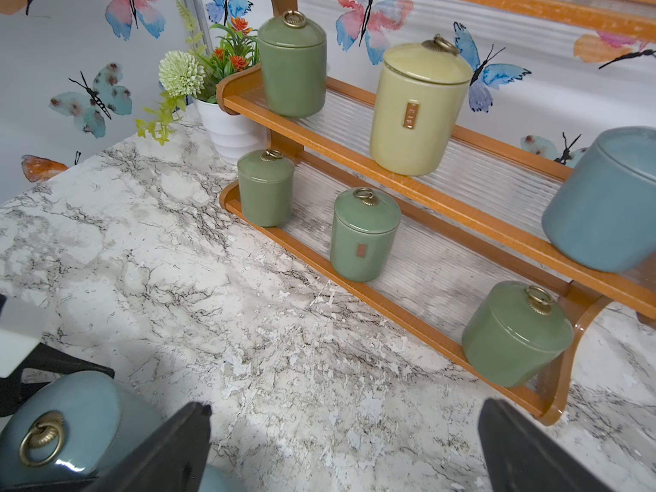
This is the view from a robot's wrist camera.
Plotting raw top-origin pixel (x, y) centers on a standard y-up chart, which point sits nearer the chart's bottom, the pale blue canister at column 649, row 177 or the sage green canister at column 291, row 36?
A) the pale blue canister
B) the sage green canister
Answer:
B) the sage green canister
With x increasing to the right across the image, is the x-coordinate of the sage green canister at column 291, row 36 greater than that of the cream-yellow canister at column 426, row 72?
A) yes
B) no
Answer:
B) no
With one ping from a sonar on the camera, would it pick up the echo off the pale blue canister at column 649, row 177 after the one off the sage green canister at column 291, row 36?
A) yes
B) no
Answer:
B) no
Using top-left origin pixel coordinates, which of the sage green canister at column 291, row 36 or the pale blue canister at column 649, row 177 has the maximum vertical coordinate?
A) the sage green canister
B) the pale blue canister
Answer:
B) the pale blue canister
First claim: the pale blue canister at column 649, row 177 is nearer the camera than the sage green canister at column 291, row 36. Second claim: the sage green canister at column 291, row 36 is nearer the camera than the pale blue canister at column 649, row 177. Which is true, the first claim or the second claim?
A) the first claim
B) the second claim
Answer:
A) the first claim
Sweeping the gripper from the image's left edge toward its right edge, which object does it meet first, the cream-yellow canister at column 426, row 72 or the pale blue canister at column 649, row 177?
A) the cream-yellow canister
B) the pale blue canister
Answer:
A) the cream-yellow canister
